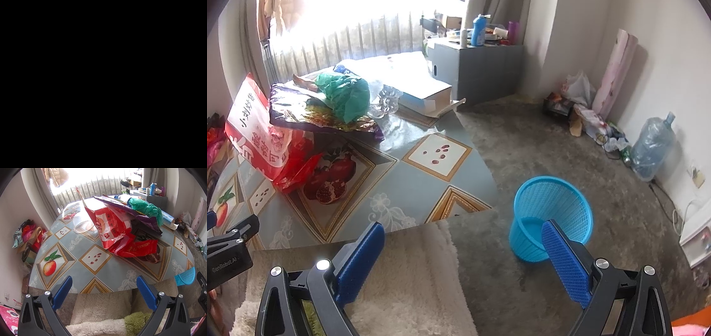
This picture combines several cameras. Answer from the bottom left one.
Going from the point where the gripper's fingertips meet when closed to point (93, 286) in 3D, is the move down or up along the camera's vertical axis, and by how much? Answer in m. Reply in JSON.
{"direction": "down", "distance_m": 0.034}

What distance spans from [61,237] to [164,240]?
1.192 ft

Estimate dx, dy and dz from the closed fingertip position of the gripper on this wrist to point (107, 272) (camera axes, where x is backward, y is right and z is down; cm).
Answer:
(-4.7, 0.9, 0.5)

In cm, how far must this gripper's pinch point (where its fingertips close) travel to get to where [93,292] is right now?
5.7

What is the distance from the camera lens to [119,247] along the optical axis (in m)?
0.187

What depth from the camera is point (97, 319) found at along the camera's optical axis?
137 millimetres

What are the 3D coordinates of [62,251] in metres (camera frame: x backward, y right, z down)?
(-0.236, -0.133, -0.012)

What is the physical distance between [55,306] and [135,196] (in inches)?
26.20

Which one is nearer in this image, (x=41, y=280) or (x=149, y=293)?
(x=149, y=293)

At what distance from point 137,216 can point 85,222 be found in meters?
0.237

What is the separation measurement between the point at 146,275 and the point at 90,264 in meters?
0.136

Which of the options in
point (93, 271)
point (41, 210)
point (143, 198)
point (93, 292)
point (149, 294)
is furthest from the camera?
point (41, 210)

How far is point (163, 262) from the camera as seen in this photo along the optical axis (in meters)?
0.162

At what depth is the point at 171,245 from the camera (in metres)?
0.181

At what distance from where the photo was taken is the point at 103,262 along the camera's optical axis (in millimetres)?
193

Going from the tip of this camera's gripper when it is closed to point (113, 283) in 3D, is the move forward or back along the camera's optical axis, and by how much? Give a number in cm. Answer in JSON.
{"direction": "forward", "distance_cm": 3.1}

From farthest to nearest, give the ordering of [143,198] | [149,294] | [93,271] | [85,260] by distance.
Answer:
[143,198], [85,260], [93,271], [149,294]

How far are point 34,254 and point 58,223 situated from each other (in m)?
0.974

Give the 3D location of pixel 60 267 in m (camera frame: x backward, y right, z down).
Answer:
(-0.204, -0.122, 0.035)

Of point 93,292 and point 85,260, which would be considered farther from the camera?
point 85,260

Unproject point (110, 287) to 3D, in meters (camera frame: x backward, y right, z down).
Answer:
(-0.158, 0.014, 0.068)

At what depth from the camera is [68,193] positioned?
5.173 feet

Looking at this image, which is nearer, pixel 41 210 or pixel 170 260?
pixel 170 260

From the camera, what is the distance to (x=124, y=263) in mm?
184

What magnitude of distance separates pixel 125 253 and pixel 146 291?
0.107 metres

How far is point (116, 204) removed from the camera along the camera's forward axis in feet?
0.486

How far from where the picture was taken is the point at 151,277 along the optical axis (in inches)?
5.99
